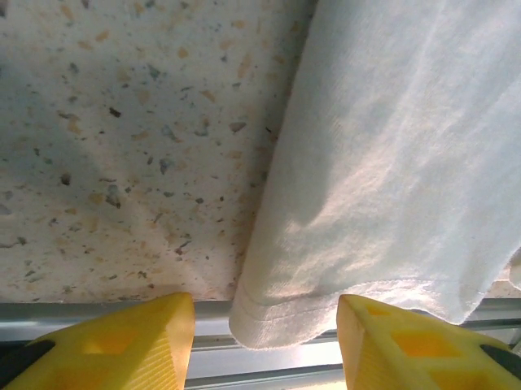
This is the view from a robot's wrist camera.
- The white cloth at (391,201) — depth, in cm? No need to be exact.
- 9 centimetres
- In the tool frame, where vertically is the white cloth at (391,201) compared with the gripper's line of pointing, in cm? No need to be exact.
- 3 centimetres up
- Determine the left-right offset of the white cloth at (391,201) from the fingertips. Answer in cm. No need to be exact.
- 4 centimetres to the right
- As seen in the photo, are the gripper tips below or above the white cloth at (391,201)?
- below
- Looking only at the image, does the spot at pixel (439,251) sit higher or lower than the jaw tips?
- higher
